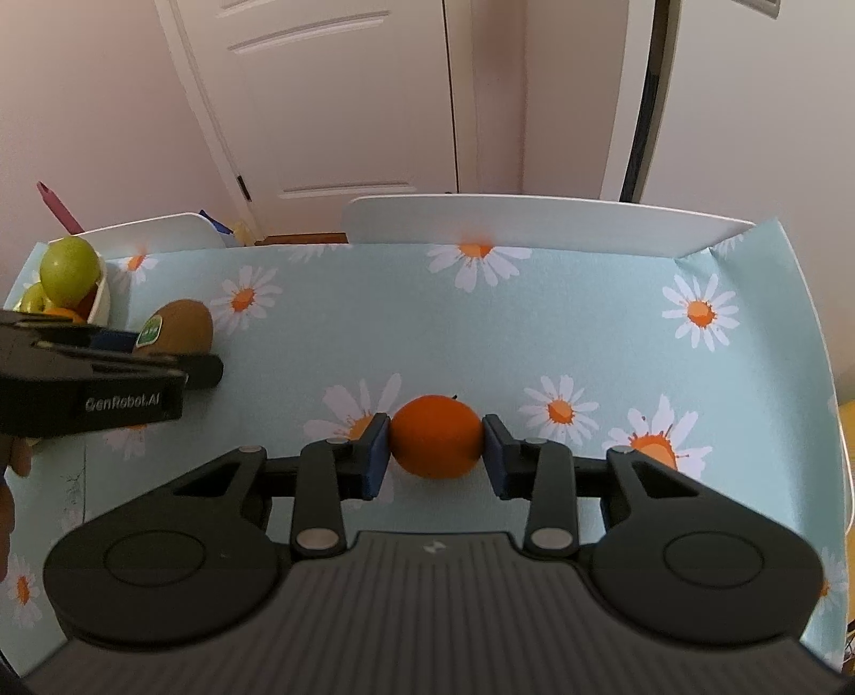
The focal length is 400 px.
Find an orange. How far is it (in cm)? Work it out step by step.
Location: (436, 436)
Endpoints: (436, 394), (436, 479)
Apparent size = 479 - 394 = 85 px
Actual size ~ 2.9 cm
Depth = focal length * actual size / apparent size = 400 * 2.9 / 85 = 13.6 cm
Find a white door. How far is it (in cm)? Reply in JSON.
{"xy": [342, 97], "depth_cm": 98.7}
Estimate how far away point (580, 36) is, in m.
0.287
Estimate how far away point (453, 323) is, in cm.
21.6
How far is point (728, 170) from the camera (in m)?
0.236
